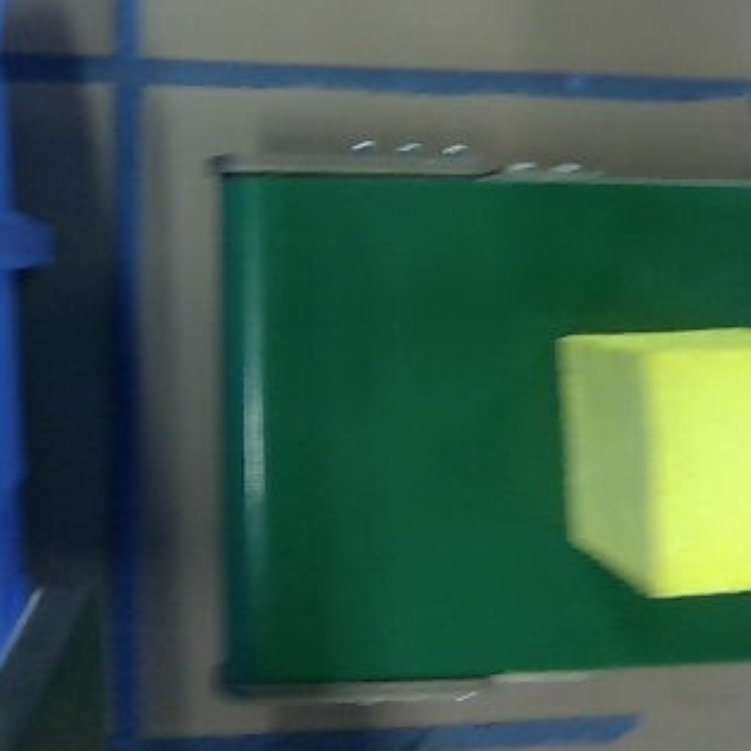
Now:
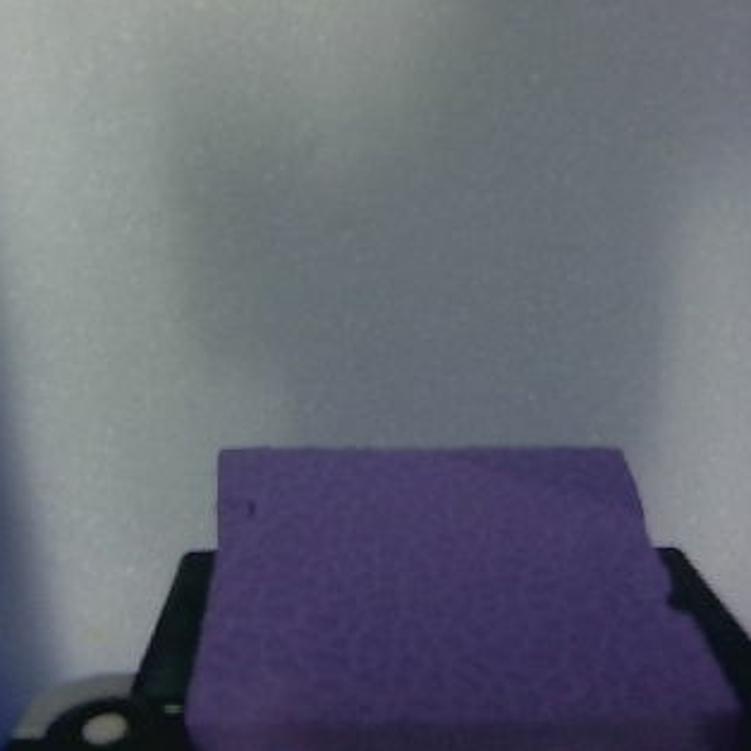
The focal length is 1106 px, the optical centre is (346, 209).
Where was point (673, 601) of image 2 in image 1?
on the gripper
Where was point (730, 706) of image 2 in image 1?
on the gripper
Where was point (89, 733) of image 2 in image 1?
on the gripper
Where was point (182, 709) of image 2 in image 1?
on the gripper
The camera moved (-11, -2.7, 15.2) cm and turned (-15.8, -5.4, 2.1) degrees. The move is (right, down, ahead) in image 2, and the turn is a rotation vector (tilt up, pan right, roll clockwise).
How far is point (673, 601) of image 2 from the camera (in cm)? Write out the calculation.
Match in image 1: it moves with the camera, so can't triangulate
Depth ≈ 13.0 cm
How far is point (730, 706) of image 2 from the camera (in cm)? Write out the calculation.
Match in image 1: it moves with the camera, so can't triangulate
Depth ≈ 11.2 cm
